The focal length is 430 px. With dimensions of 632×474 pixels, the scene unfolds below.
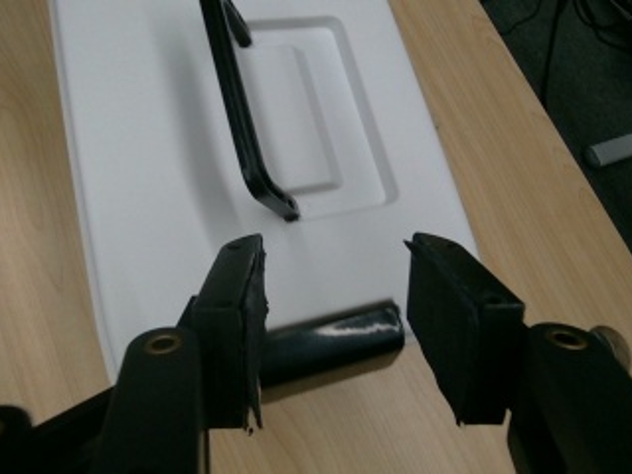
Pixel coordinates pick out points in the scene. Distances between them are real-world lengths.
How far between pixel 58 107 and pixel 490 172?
0.379 m

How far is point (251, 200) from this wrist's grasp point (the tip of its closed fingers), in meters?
0.090

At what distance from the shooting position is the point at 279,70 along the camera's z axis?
0.711 ft

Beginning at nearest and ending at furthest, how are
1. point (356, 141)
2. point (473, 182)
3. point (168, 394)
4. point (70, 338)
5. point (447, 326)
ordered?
point (168, 394) < point (447, 326) < point (356, 141) < point (70, 338) < point (473, 182)

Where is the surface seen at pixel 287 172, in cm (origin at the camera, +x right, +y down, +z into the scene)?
(-1.4, -3.0, 20.1)

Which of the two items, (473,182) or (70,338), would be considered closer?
(70,338)

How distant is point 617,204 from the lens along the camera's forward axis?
128.5 centimetres

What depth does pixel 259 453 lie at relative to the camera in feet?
0.970

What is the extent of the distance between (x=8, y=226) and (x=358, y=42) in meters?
0.269

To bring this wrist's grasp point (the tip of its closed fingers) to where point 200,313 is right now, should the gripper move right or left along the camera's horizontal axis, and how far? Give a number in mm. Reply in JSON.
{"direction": "left", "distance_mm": 24}

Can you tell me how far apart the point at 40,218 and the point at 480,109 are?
401mm

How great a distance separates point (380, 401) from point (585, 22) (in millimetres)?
1676

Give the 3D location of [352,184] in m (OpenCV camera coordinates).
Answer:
(0.018, -0.025, 0.210)

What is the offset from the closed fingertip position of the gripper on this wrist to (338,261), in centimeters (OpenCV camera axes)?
(0.5, 0.3, 8.2)

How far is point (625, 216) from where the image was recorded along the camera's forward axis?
1280mm

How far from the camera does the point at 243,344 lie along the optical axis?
7.3 centimetres

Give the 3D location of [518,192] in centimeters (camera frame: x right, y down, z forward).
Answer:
(19.1, -4.2, 41.2)

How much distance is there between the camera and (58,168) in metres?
0.315

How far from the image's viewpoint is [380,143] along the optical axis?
21.6 cm

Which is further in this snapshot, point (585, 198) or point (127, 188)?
point (585, 198)

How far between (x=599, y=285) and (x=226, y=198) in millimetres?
376

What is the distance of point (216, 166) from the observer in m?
0.191

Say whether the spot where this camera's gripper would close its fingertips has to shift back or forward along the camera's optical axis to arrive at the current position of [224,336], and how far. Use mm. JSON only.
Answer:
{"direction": "back", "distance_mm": 41}

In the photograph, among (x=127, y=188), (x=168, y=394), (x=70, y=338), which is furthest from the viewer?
(x=70, y=338)

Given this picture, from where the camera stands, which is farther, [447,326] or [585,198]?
[585,198]

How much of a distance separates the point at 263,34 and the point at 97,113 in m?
0.093

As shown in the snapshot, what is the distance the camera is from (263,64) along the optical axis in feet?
0.706
